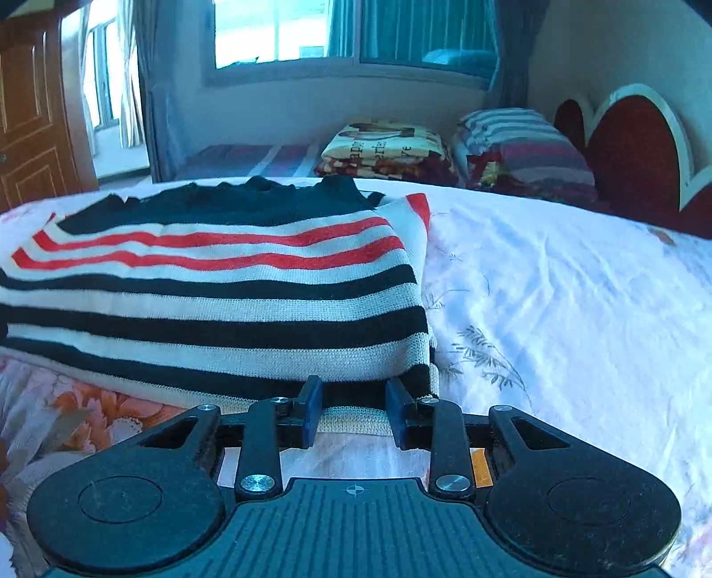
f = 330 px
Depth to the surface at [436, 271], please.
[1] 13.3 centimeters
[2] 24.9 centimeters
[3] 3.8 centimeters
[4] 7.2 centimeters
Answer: [2] 24.9 centimeters
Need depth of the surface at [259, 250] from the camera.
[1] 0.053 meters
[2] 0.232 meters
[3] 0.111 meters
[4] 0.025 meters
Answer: [2] 0.232 meters
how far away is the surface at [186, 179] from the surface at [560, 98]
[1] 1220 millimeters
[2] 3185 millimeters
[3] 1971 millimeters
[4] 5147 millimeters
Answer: [3] 1971 millimeters
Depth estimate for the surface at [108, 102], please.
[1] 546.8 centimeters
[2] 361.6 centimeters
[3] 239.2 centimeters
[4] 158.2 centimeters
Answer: [3] 239.2 centimeters
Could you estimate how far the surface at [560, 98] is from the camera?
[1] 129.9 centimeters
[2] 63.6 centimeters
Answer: [1] 129.9 centimeters
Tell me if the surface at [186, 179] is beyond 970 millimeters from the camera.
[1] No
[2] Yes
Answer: [2] Yes
